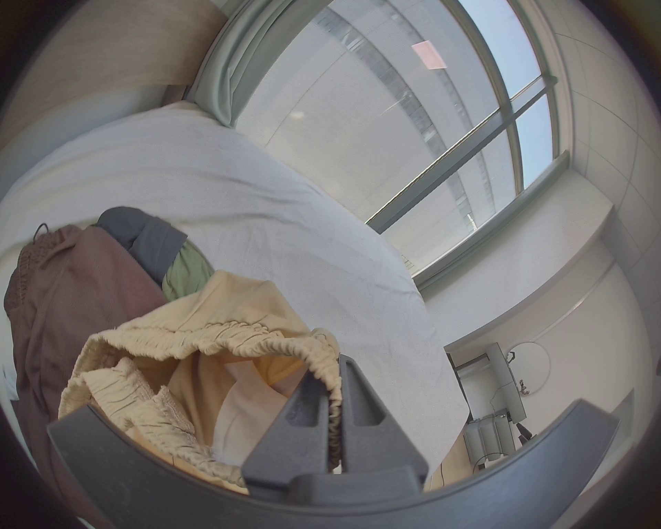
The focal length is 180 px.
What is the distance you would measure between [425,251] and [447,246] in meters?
0.288

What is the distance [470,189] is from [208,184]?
1902 millimetres

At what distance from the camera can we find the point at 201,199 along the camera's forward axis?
35.2cm

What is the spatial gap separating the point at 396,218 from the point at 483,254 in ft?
3.959

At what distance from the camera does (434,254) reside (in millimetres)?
1864

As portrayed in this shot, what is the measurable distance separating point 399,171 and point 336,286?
45.88 inches

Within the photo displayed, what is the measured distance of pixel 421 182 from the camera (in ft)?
4.117

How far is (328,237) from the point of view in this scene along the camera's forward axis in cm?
72.8

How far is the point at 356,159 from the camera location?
3.711 feet

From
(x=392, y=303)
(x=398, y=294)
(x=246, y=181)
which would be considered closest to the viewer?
(x=246, y=181)

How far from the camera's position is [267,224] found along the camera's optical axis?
1.605 feet

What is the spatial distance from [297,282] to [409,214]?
1.339 m

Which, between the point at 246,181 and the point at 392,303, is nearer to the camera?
the point at 246,181

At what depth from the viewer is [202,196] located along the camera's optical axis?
0.360 meters

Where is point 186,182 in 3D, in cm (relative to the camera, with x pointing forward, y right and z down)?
(33.9, -35.3, -20.4)

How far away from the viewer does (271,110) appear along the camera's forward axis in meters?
0.810

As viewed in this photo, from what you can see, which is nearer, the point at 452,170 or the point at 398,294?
the point at 398,294

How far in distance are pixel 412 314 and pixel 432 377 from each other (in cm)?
35.1

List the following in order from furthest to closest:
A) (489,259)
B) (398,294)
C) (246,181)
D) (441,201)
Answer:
(489,259) → (441,201) → (398,294) → (246,181)

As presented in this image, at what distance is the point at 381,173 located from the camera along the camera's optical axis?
48.65 inches

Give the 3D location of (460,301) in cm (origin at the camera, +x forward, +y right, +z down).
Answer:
(168.6, 144.6, 41.0)

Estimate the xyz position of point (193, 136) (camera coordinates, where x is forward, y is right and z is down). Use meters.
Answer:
(0.448, -0.485, -0.454)

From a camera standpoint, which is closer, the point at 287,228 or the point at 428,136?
the point at 287,228
